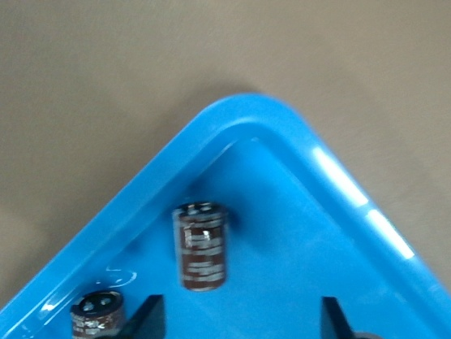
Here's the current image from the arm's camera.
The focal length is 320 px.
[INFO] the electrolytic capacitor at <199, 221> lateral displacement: Left: 2 centimeters.
